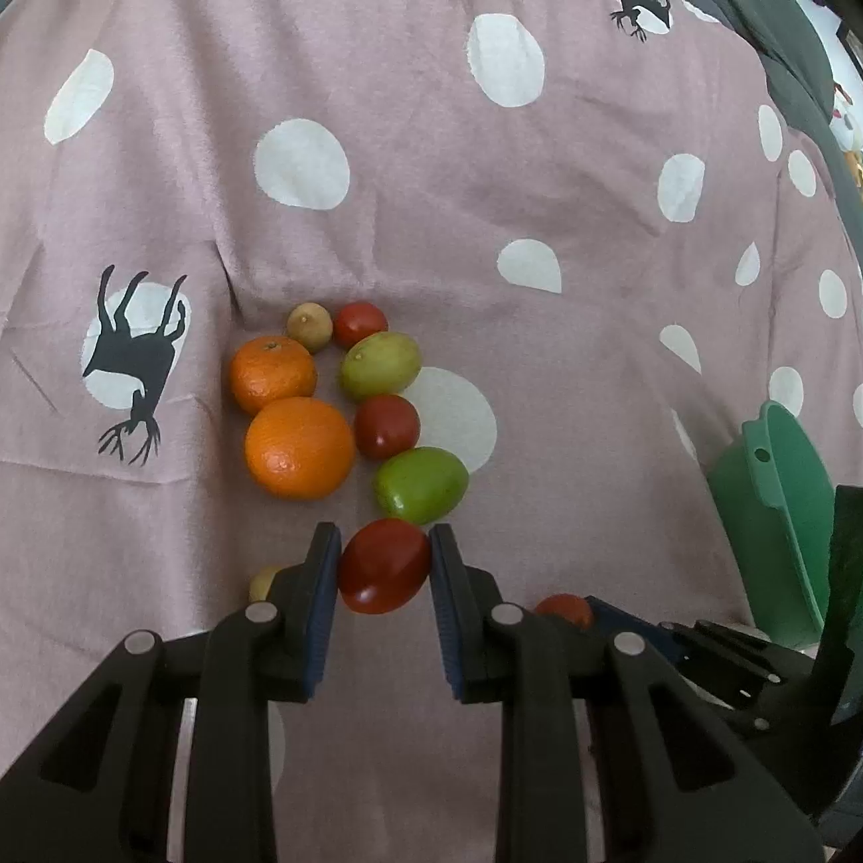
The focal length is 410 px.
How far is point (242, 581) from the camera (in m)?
0.14
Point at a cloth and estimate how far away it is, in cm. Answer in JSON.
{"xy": [607, 243], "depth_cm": 28.7}
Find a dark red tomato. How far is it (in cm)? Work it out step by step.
Location: (386, 561)
Edge pixels: (345, 549), (421, 586)
Span in the image = sqrt((421 - 345)**2 + (586 - 549)**2) = 85 px
True span ~ 2.3 cm
Depth = focal length * true span / span in the image = 410 * 2.3 / 85 = 11.1 cm
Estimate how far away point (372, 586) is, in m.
0.10
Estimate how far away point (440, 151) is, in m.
0.23
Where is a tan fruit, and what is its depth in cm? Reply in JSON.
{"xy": [308, 324], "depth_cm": 20.1}
